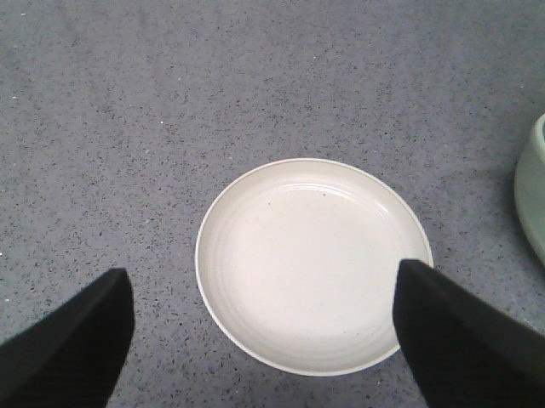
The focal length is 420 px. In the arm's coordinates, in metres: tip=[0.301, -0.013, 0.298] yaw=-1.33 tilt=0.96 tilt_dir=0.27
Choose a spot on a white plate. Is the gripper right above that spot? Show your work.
White plate: pixel (303, 241)
Where the gripper would land: (263, 399)
Offset right in the image ≈ 0.035 m
Offset up in the image ≈ 0.126 m
Image right, in the arm's axes = (cos(yaw), sin(yaw)) = (cos(-1.33), sin(-1.33)) = (0.238, -0.971)
Image up, in the arm's axes = (-sin(yaw), cos(yaw)) = (0.971, 0.238)
Move = offset right × image right + offset up × image up = 0.035 × (0.238, -0.971) + 0.126 × (0.971, 0.238) = (0.131, -0.004) m
Target = tip + move = (0.301, -0.013) + (0.131, -0.004) = (0.432, -0.017) m
Distance to move = √(0.131² + (-0.004)²) = 0.131 m
Lined up (within 0.02 m)? 0.131 ≥ 0.02, so no
